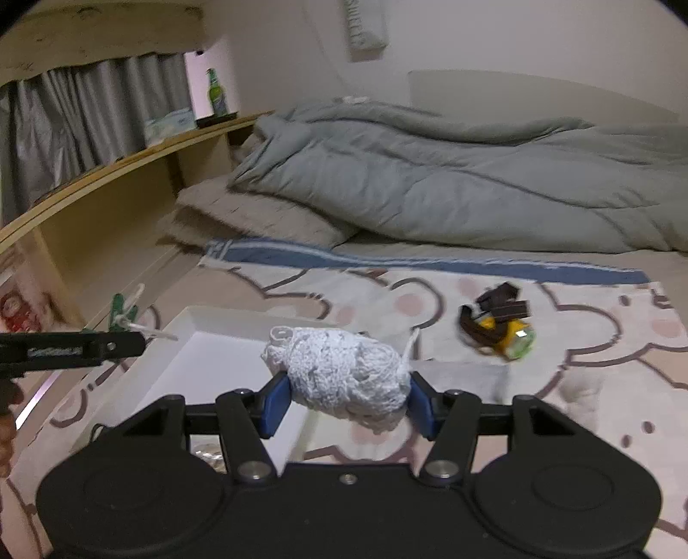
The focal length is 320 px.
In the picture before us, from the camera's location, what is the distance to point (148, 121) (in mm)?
767

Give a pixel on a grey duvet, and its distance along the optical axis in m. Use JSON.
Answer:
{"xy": [452, 181], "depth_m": 0.669}

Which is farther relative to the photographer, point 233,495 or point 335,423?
point 335,423

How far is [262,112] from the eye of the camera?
3.589 feet

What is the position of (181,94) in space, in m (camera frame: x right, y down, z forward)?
(-0.697, -0.846, 0.988)

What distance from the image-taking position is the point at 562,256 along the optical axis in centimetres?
57.1

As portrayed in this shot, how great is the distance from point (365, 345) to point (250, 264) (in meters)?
0.572

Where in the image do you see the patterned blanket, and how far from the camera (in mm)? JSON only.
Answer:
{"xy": [602, 336], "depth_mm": 372}

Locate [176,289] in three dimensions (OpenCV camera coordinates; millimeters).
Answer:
(-347, -21, 574)

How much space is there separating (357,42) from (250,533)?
1197mm

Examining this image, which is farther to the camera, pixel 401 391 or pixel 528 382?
pixel 528 382

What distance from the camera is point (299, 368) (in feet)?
0.401

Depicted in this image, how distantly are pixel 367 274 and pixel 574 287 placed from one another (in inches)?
14.44

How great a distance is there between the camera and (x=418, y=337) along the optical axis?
446 mm

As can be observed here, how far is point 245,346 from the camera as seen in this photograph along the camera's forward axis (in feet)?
1.543

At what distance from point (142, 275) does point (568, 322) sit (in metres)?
0.886

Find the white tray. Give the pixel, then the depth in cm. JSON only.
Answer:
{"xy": [206, 348], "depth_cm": 47.1}

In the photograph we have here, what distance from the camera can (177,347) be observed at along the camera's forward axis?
1.519 feet

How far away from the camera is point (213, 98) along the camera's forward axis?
1.016m

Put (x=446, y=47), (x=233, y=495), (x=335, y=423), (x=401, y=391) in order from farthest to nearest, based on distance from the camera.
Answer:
(x=446, y=47), (x=335, y=423), (x=401, y=391), (x=233, y=495)
